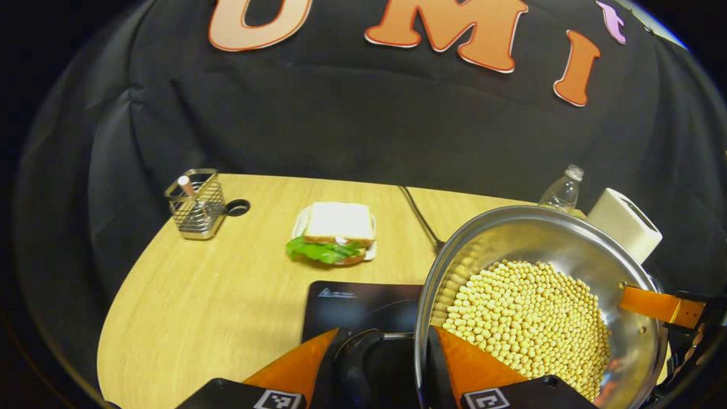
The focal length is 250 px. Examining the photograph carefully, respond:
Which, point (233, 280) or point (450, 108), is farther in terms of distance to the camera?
point (450, 108)

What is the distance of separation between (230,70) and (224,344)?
0.643 m

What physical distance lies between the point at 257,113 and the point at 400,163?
422 mm

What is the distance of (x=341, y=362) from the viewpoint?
0.336 feet

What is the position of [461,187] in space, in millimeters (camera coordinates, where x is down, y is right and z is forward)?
(-64, 312, 743)

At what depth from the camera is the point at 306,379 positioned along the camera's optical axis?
7.8 cm

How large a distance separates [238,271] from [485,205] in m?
0.639

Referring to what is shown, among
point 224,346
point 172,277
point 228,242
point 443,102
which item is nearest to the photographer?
point 224,346

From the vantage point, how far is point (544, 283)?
0.622 ft

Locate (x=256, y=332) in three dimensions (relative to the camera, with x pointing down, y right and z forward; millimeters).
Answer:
(193, -149, 271)

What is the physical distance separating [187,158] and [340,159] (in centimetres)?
49.7

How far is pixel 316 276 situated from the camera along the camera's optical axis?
0.375 meters

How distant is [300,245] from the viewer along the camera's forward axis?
0.391 meters

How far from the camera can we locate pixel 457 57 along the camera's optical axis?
1.543 ft

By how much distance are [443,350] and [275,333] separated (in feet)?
0.871

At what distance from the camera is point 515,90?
0.515 meters

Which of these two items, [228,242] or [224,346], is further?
[228,242]

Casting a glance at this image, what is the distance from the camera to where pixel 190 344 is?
227 millimetres

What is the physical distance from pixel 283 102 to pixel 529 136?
69.7 centimetres

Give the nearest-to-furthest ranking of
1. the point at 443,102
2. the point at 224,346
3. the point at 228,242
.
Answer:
the point at 224,346, the point at 228,242, the point at 443,102

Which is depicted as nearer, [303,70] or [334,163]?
[303,70]

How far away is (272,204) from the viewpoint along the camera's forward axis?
54.8cm

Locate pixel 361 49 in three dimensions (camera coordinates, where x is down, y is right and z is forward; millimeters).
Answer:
(-397, -12, 455)
